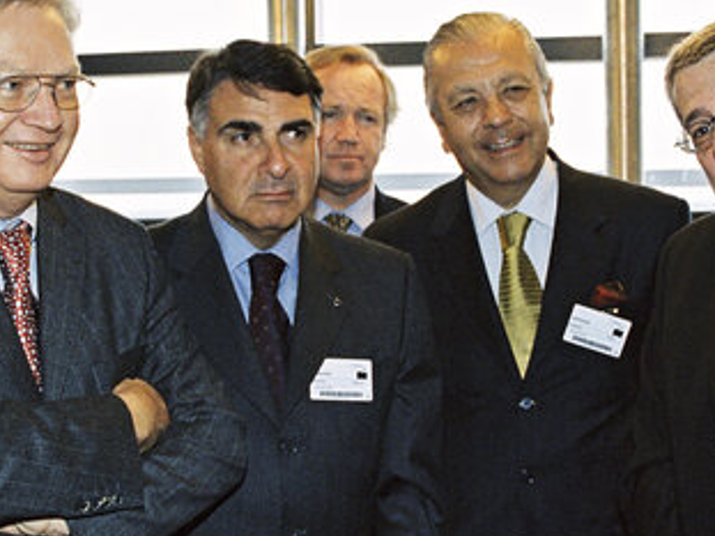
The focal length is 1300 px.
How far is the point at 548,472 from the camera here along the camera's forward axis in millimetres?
3260

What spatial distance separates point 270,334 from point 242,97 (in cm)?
63

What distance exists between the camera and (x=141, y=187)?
32.3 feet

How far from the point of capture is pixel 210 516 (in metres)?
2.86

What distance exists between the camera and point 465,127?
3.69 metres

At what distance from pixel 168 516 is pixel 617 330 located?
1.42 m

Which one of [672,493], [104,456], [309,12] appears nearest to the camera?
[104,456]

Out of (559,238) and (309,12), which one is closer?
(559,238)

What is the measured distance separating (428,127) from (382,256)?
6.15 m

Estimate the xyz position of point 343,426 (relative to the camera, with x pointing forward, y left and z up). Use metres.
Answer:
(2.97, 0.03, -0.36)

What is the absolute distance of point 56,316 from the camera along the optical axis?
2.40 m

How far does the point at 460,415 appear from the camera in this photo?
3.36 metres

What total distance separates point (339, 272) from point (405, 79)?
626 centimetres

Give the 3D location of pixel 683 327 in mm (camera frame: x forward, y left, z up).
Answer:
(2934, -721, -133)

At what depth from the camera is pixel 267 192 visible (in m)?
3.12

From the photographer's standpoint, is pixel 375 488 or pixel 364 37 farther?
pixel 364 37

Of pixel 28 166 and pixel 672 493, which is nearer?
pixel 28 166

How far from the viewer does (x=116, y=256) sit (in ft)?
8.45

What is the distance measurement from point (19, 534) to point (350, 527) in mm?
946

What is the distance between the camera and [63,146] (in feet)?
8.26

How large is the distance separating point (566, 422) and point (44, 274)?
145cm

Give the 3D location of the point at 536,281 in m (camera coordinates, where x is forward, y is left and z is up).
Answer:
(3.50, -0.47, -0.04)

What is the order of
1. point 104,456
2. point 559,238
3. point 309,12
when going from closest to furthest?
1. point 104,456
2. point 559,238
3. point 309,12
